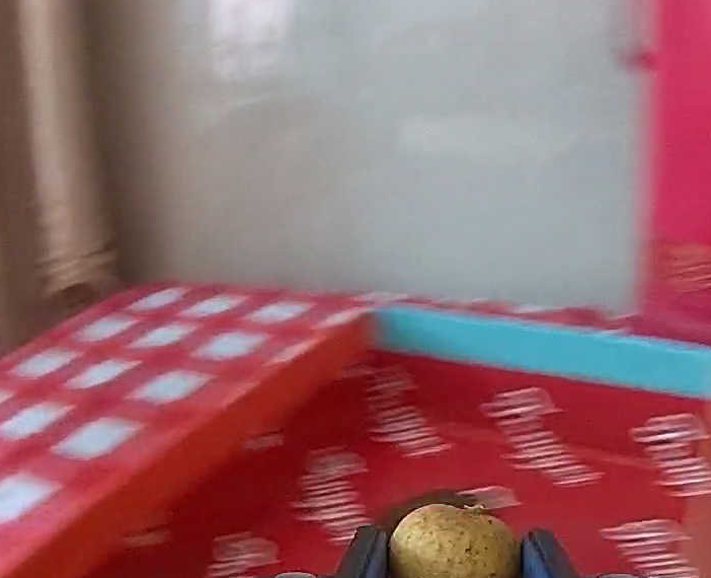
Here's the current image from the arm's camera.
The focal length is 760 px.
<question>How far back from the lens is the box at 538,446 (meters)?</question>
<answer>0.332 meters</answer>
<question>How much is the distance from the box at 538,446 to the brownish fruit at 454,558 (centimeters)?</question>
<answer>21.8 centimeters</answer>
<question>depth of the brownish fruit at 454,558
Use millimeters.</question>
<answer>125 millimeters</answer>
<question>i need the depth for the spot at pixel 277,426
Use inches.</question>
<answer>11.9 inches</answer>
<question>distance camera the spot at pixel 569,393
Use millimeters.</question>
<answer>324 millimeters</answer>
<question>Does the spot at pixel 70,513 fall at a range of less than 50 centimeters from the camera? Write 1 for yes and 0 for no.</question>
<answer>1</answer>
